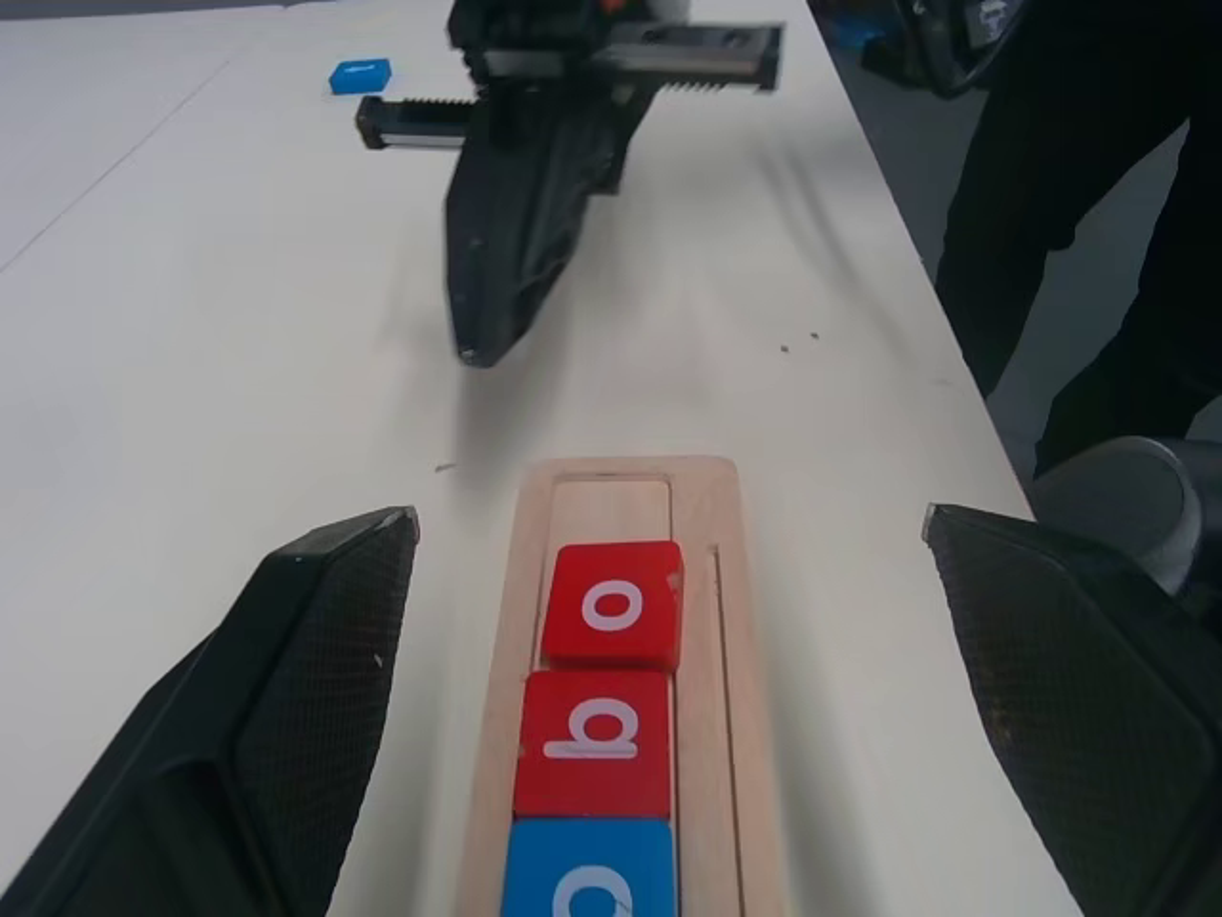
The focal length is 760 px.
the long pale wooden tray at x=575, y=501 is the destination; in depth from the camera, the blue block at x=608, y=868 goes farther
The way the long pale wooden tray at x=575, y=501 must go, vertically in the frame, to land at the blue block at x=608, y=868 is down.
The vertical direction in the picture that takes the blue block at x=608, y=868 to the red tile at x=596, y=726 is up.
